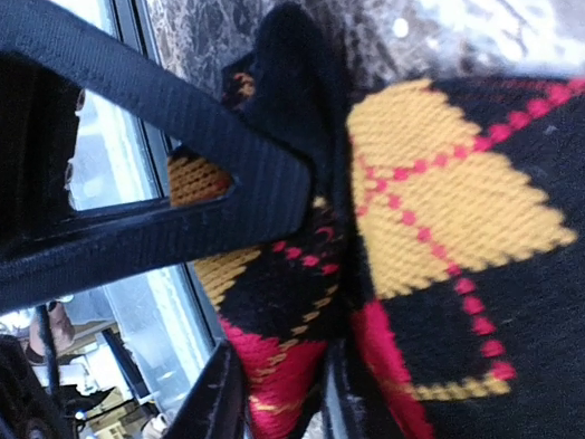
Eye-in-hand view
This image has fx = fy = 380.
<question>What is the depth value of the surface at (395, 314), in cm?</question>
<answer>Roughly 6.9 centimetres</answer>
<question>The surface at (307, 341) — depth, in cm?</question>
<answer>Roughly 8.3 centimetres</answer>
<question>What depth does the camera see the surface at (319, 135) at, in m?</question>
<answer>Roughly 0.079 metres</answer>
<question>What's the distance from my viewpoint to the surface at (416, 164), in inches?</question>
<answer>Roughly 2.4 inches</answer>
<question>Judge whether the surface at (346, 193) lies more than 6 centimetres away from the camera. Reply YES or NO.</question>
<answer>YES</answer>
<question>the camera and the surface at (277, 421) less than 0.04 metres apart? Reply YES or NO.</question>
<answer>NO</answer>
